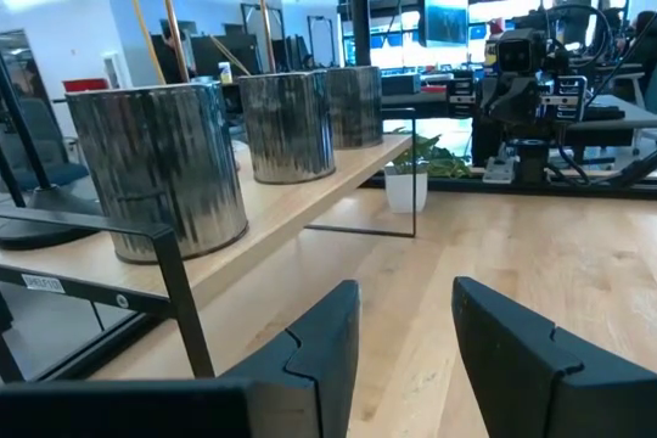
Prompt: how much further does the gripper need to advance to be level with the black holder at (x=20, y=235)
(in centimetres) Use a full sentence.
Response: Projected onto the approach axis, the distance from the fingertips to the black holder at (x=20, y=235) comes to 12.5 centimetres.

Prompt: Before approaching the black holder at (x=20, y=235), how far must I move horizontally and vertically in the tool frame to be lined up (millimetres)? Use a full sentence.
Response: The sideways and vertical offset from the gripper's axis to the black holder at (x=20, y=235) is 222 millimetres to the left and 33 millimetres down.

